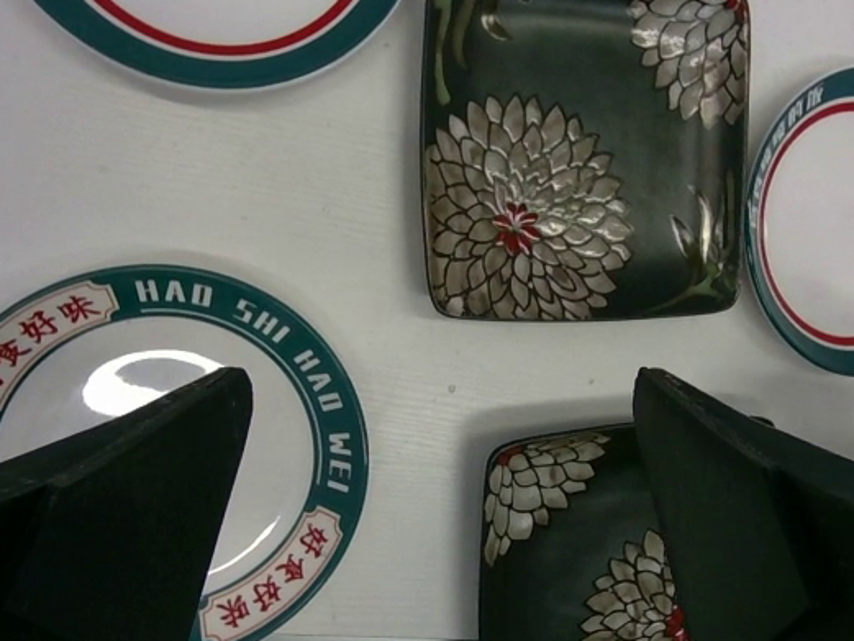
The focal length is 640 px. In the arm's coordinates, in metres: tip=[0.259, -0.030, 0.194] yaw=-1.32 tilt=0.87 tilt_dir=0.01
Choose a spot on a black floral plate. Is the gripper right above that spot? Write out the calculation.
Black floral plate: pixel (585, 84)
Where the gripper would land: (353, 325)
Gap right in the image ≈ 0.125 m
Gap up in the image ≈ 0.131 m
Image right, in the arm's axes = (cos(yaw), sin(yaw)) = (cos(-1.32), sin(-1.32)) = (0.248, -0.969)
Image up, in the arm's axes = (-sin(yaw), cos(yaw)) = (0.969, 0.248)
Move = gap right × image right + gap up × image up = 0.125 × (0.248, -0.969) + 0.131 × (0.969, 0.248) = (0.158, -0.089) m
New position = tip + move = (0.259, -0.030) + (0.158, -0.089) = (0.417, -0.119) m
Length of the move = √(0.158² + (-0.089)²) = 0.181 m
Lined up (within 0.02 m)? 0.181 ≥ 0.02, so no
